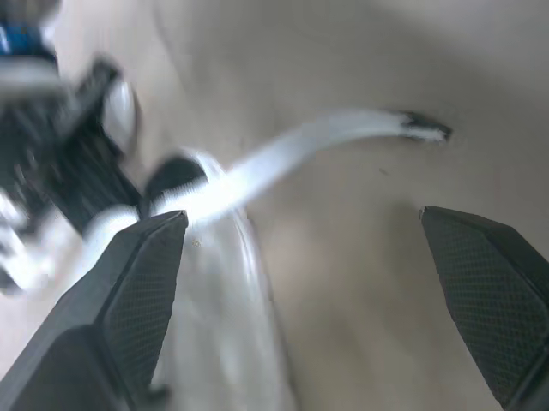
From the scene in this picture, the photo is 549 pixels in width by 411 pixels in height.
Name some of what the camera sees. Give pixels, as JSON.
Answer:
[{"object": "strap", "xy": [292, 154]}]

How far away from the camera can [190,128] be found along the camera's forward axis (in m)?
0.219

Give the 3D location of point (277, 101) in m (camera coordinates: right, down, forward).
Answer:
(0.000, -0.050, 0.168)

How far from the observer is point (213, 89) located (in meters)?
0.210

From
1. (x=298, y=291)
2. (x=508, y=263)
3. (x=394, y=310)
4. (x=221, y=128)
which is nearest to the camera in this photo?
(x=508, y=263)

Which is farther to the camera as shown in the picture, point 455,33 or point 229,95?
point 229,95

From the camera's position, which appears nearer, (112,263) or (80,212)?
(112,263)

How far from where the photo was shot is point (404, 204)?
4.50 inches

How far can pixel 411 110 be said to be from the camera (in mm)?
121

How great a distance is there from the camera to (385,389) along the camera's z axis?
0.327 ft

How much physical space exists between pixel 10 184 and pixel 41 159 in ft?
0.080

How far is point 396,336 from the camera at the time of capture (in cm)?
10.2

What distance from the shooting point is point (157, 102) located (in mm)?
257

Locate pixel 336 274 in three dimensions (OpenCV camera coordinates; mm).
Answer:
(23, 27, 128)

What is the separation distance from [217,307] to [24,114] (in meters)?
0.134

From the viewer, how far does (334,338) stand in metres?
0.122

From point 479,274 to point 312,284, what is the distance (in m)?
0.070

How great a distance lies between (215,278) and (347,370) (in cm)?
8.2
